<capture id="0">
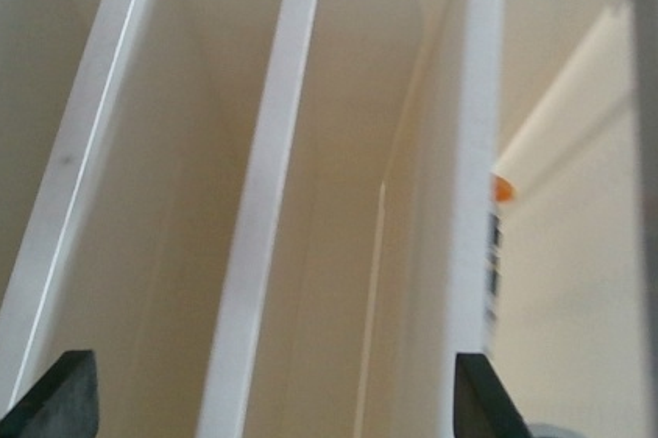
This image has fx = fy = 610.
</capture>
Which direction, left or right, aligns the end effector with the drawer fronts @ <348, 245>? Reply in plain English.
My answer: right.
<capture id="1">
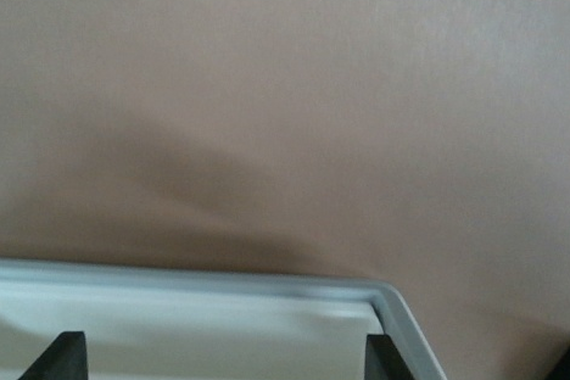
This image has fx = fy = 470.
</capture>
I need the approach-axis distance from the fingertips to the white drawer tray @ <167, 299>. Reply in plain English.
The white drawer tray @ <167, 299> is 107 mm ahead.
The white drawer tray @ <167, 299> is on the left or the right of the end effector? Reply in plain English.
Left, as far as I can tell.
